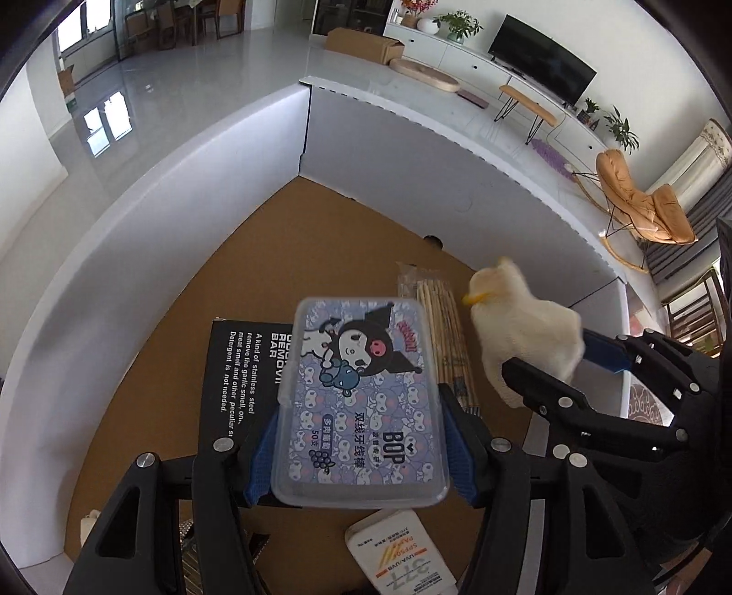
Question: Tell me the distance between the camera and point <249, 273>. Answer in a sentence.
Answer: I'd say 18.5 centimetres.

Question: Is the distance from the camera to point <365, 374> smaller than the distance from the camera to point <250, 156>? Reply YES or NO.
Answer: YES

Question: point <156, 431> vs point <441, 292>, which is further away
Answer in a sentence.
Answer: I'd go with point <441, 292>.

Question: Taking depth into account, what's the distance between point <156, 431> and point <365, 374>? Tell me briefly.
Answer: Close to 14.4 centimetres.

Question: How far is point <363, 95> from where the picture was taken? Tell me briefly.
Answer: About 14.5 centimetres from the camera.

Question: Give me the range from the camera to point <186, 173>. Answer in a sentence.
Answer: I'd say 12.7 centimetres.

